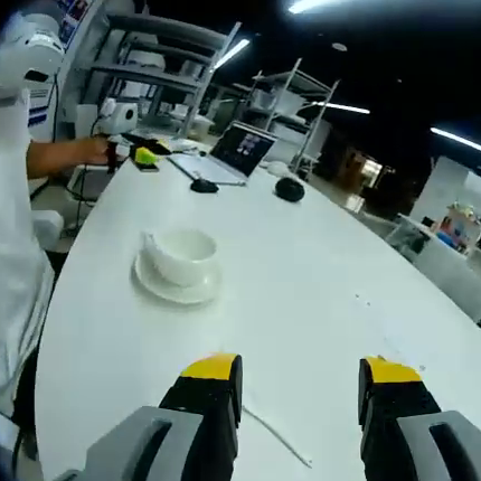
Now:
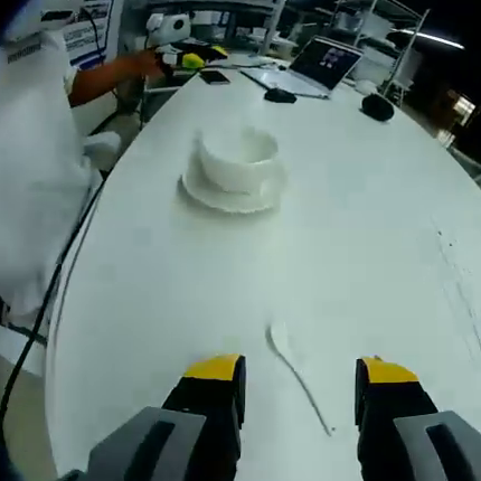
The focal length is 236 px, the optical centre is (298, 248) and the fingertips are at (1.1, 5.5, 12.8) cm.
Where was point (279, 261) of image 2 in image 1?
[228, 340]
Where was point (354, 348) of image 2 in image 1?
[310, 400]
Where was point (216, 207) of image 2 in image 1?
[167, 298]
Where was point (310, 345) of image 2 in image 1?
[271, 400]
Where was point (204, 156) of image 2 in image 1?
[154, 251]
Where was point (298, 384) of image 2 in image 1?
[266, 430]
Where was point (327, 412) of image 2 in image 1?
[300, 449]
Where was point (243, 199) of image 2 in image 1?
[190, 291]
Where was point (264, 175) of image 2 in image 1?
[207, 269]
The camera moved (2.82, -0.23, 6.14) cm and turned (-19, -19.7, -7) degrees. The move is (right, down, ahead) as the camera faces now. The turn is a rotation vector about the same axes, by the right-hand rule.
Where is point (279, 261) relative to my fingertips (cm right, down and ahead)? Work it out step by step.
Same point in image 1: (228, 340)
Lens distortion: too large to triangulate
Estimated depth ≈ 27.2 cm
Right of the camera = (x - centre x) × depth / focal length = (279 - 298) × 27.2 / 236 = -2.2 cm
Down from the camera = (y - centre y) × depth / focal length = (261 - 248) × 27.2 / 236 = 1.5 cm
Offset = (right, down, depth) - fingertips = (-2.2, 1.5, 27.2) - (1.1, 5.5, 12.8) = (-3.3, -4.0, 14.4) cm
Would closing now pinch that exact spot? no
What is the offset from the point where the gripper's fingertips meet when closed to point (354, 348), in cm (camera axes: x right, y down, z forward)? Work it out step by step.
Same point in image 1: (310, 400)
Lens distortion: too large to triangulate
Estimated depth ≈ 23.2 cm
Right of the camera ≈ 5.9 cm
Down from the camera ≈ 10.7 cm
Offset = (right, down, depth) - fingertips = (5.9, 10.7, 23.2) - (1.1, 5.5, 12.8) = (4.8, 5.2, 10.4) cm
Would closing now pinch that exact spot? no
